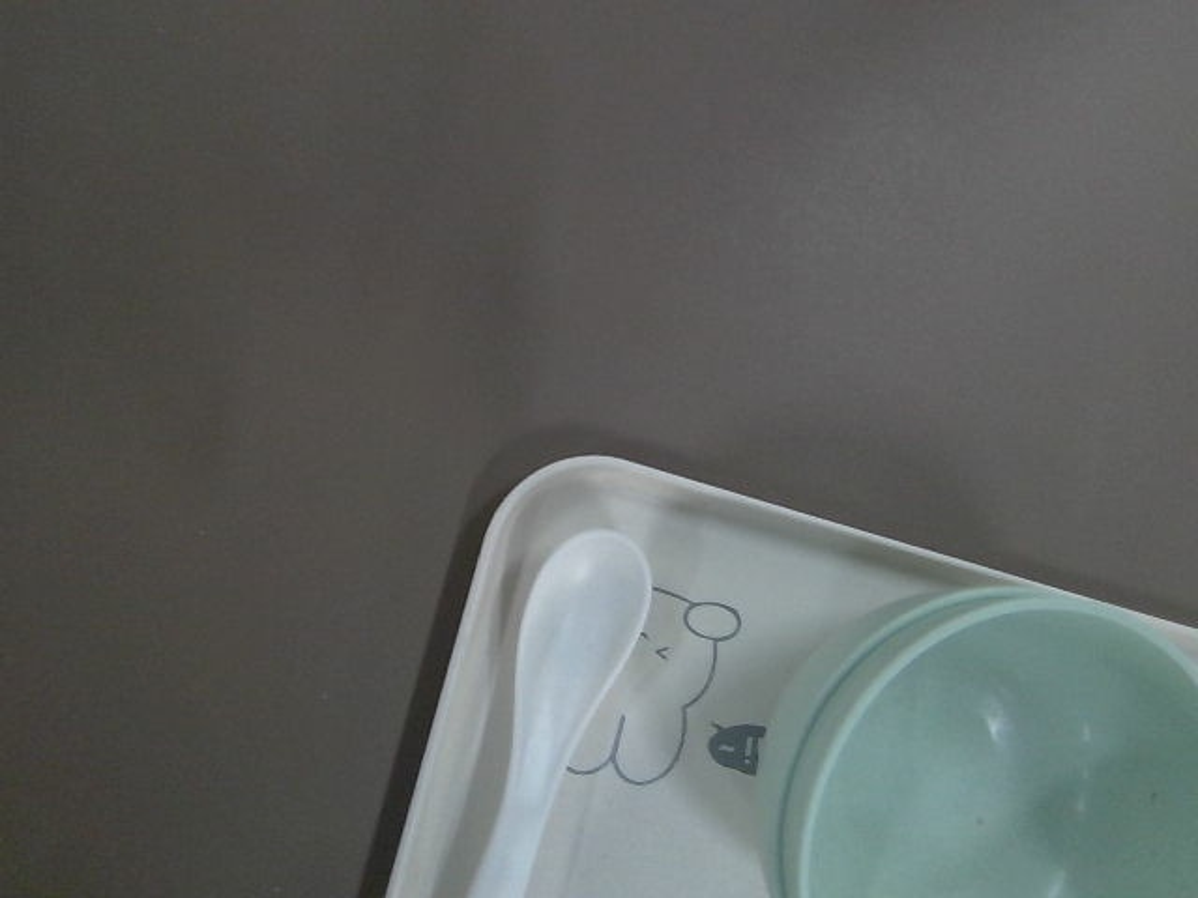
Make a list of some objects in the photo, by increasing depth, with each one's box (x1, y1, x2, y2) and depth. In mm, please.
- light green bowl: [756, 586, 1030, 898]; 238 mm
- white spoon: [468, 529, 651, 898]; 261 mm
- light green bowl: [782, 593, 1198, 898]; 275 mm
- white tray: [387, 456, 1028, 898]; 286 mm

